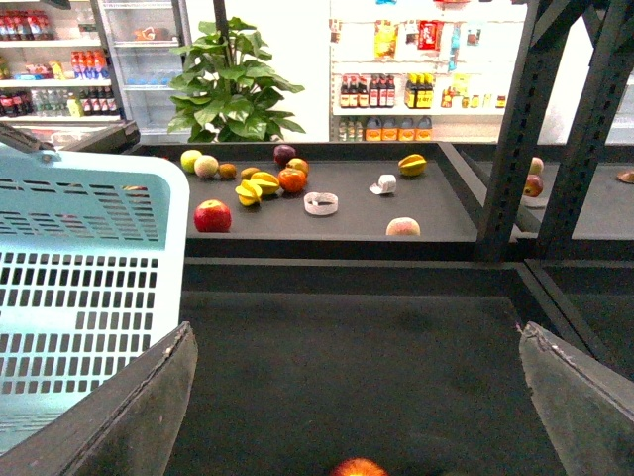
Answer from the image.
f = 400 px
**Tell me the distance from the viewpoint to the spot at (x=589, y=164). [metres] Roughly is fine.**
about 0.70 m

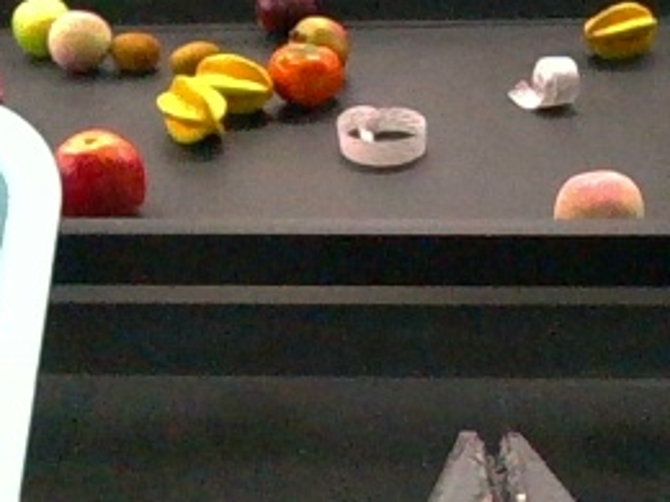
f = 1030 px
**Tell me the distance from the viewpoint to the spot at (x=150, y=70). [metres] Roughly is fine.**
about 1.34 m

